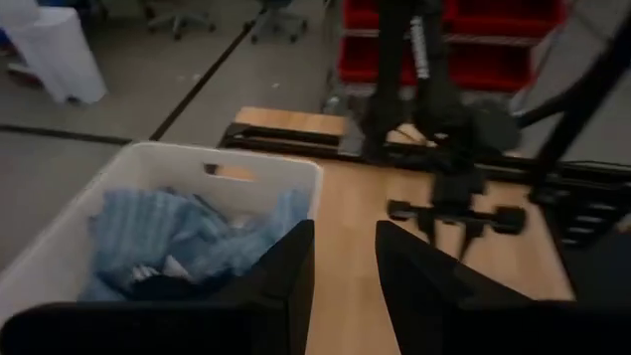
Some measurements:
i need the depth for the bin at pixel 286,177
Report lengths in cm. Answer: About 44.6 cm from the camera.
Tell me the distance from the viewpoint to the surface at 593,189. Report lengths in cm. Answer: I'd say 67.1 cm.
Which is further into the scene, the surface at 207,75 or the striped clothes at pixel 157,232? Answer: The surface at 207,75 lies farther out.
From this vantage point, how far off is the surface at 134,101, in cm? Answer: It's 216.2 cm away.
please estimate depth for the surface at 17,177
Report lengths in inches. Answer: It's roughly 65.6 in from the lens.
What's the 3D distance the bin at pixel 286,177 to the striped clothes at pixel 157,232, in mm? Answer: I'd say 177 mm.
